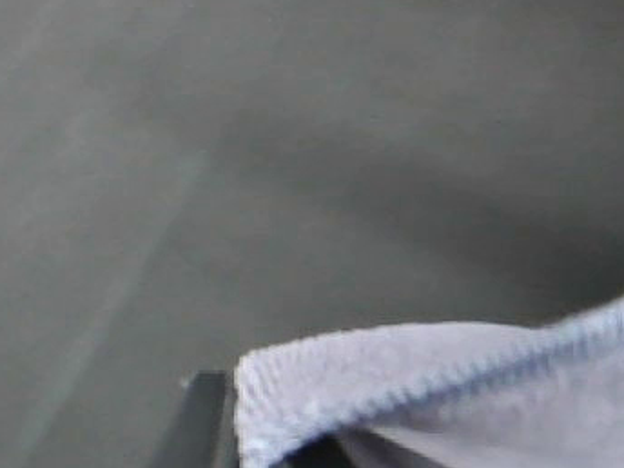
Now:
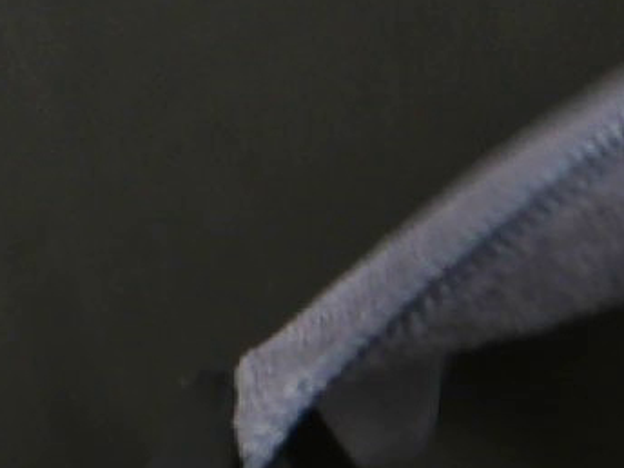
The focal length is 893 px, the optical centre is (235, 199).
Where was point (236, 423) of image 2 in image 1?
on the gripper
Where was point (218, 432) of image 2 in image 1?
on the gripper
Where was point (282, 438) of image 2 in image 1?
on the gripper
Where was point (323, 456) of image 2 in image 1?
on the gripper
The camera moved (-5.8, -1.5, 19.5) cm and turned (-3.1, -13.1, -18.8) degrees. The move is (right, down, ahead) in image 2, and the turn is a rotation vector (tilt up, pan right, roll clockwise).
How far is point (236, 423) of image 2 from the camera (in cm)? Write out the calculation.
In image 1: it moves with the camera, so can't triangulate
Depth by eye ≈ 10.0 cm
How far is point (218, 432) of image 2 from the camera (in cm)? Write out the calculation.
In image 1: it moves with the camera, so can't triangulate
Depth by eye ≈ 9.8 cm
